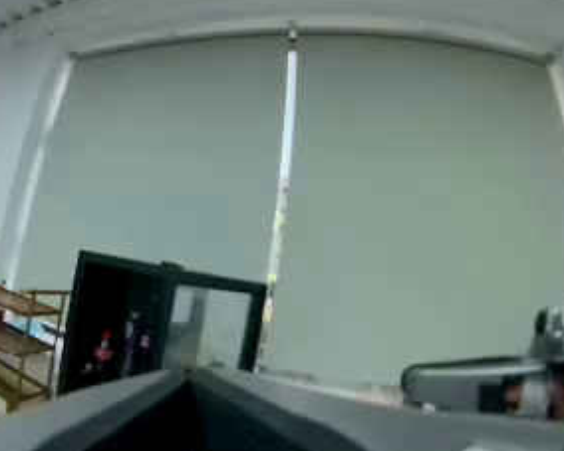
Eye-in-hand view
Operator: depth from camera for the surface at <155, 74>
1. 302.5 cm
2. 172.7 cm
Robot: 2
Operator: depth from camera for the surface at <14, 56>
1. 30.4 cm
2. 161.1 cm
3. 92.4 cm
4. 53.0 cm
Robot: 2
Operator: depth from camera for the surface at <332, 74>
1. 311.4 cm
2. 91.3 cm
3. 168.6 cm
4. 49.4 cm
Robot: 3
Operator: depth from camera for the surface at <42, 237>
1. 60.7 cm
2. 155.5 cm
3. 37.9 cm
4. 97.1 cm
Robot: 2
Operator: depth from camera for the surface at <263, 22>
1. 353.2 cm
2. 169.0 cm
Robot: 2
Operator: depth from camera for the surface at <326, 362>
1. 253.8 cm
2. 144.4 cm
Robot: 2
